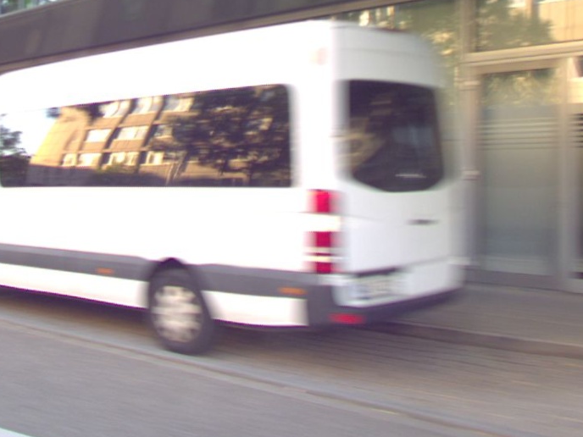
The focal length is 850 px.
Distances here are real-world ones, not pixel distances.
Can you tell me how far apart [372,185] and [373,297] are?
0.77 metres

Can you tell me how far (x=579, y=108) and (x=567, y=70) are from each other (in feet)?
1.40

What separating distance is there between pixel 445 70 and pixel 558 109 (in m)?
3.67

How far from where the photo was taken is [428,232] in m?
6.65

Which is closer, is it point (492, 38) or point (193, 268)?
point (193, 268)

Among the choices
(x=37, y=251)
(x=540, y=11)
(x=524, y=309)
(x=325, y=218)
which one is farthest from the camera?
(x=540, y=11)

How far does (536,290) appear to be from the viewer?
406 inches

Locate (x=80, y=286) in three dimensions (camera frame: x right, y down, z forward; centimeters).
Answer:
(-194, 62, 763)

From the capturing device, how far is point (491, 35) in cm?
1086

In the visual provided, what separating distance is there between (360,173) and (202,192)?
1.33 metres

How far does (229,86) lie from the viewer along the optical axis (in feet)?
21.5

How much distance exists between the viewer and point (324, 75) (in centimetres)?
605

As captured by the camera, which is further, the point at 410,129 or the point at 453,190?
the point at 453,190

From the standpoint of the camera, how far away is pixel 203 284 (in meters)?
6.75

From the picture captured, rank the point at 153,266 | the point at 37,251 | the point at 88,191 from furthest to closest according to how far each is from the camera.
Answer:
the point at 37,251
the point at 88,191
the point at 153,266

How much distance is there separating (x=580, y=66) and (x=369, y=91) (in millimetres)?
4602

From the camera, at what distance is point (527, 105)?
10.6 m

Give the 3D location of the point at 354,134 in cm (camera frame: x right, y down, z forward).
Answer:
(41, -57, 598)

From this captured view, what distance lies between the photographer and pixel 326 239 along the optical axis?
5995 mm

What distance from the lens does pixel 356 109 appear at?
616 cm

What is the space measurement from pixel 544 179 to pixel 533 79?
1.17 metres

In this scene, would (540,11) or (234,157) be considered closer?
(234,157)

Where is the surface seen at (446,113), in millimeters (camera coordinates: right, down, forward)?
(1186, -812, 6997)
